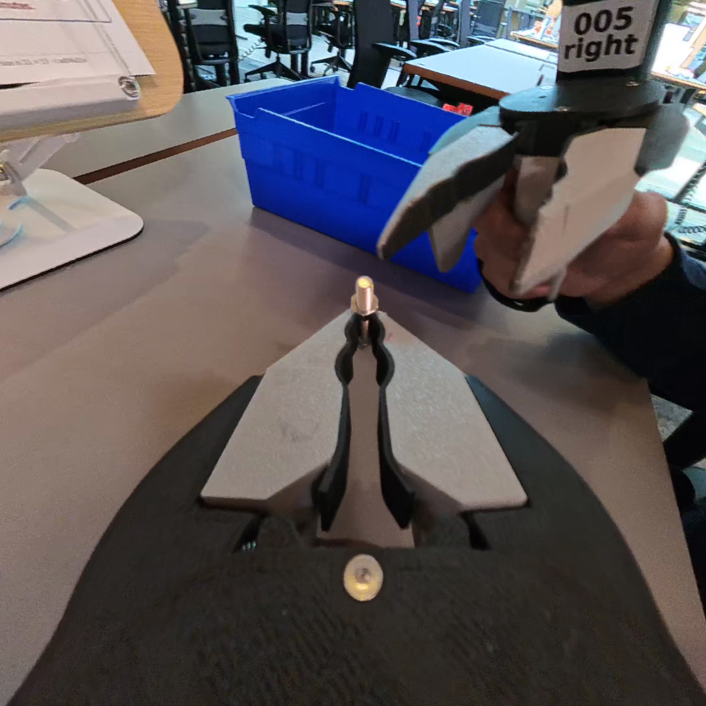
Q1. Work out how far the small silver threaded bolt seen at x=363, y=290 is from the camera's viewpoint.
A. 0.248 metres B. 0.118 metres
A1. B.

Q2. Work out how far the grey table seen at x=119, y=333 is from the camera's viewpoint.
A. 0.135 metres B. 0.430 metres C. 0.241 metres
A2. C.

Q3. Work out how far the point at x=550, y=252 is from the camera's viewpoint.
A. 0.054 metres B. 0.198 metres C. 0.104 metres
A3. C.

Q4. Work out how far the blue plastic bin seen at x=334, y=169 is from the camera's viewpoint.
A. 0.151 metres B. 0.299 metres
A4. B.

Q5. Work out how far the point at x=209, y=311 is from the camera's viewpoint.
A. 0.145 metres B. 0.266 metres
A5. B.

